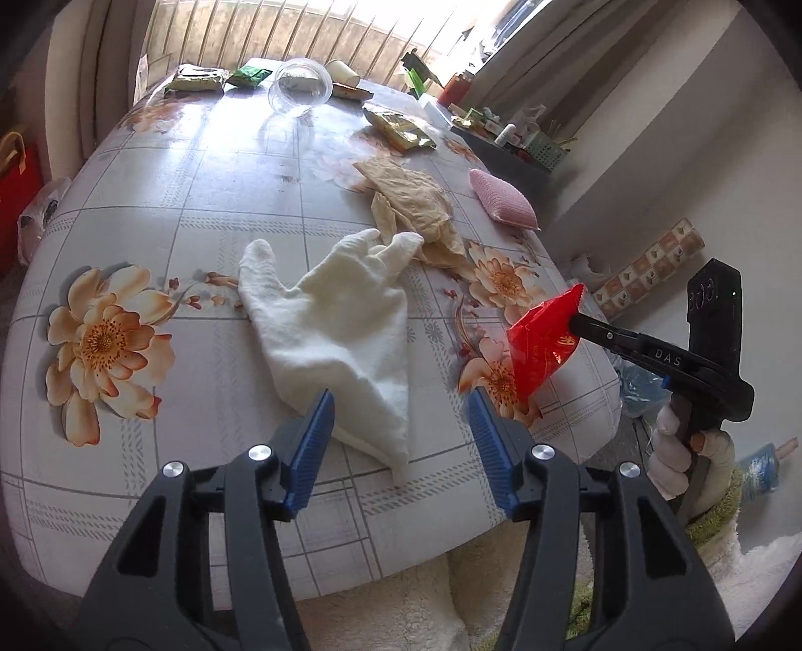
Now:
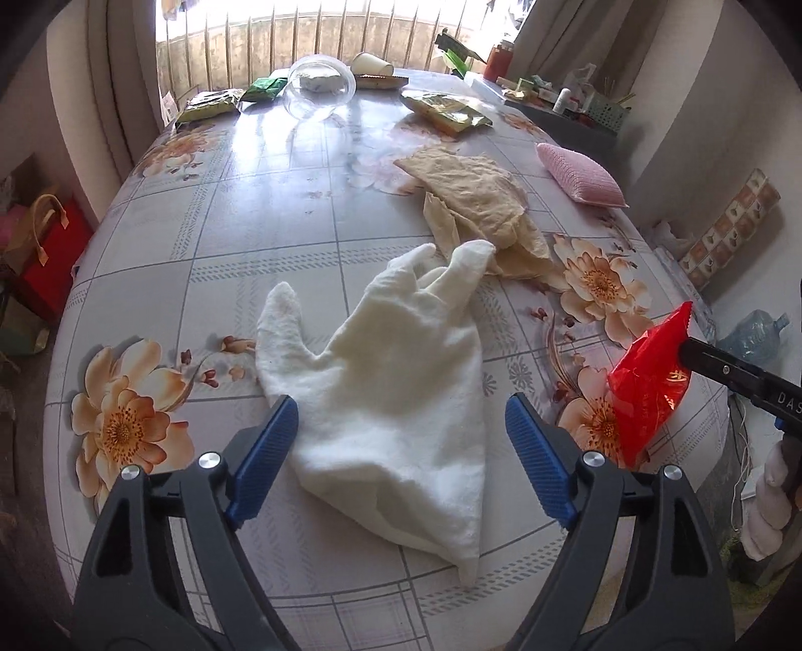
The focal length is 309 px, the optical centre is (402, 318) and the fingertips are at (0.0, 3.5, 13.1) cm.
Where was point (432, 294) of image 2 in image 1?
[379, 259]
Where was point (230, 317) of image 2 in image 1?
[214, 258]
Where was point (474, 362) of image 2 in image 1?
[402, 314]
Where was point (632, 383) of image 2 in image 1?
[525, 336]
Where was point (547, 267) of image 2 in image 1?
[460, 261]
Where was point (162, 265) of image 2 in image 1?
[153, 209]
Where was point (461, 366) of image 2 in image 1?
[393, 314]
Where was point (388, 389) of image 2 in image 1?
[341, 320]
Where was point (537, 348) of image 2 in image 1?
[447, 317]
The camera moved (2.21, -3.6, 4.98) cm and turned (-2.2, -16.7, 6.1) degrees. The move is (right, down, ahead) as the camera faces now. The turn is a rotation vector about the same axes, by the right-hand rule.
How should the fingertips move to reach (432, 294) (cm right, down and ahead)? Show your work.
In image 1: (379, 259)
Lens distortion: small
With the camera's turn undone = (379, 259) rotated by (2.2, 16.7, -6.1) degrees = (463, 243)
Shift in y = 243 − 294 = -51 px
Pixels from centre = 243 − 318 = -75 px
Depth = (focal length × move down − pixels from centre × move ahead) / shift = (309 × (-3.6) − (-75) × 4.98) / (-51) = (-1112.4 − (-373.5)) / (-51) = -738.9 / (-51) = 14.5 cm
Right of the camera = (x − centre x) × depth / focal length = (432 − 402) × 14.5 / 309 = 1.4 cm
Down from the camera = (y − centre y) × depth / focal length = (294 − 318) × 14.5 / 309 = -1.1 cm
Offset = (right, down, depth) − fingertips = (1.4, -1.1, 14.5) − (0.0, 3.5, 13.1) = (1.4, -4.6, 1.4) cm
Between the fingers? no
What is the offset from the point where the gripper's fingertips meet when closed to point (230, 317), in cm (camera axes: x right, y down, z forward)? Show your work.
In image 1: (214, 258)
Lens distortion: too large to triangulate
Estimated depth ≈ 15.3 cm
Right of the camera ≈ -9.6 cm
Down from the camera ≈ -0.1 cm
Offset = (right, down, depth) − fingertips = (-9.6, -0.1, 15.3) − (0.0, 3.5, 13.1) = (-9.6, -3.6, 2.2) cm
Between the fingers? no
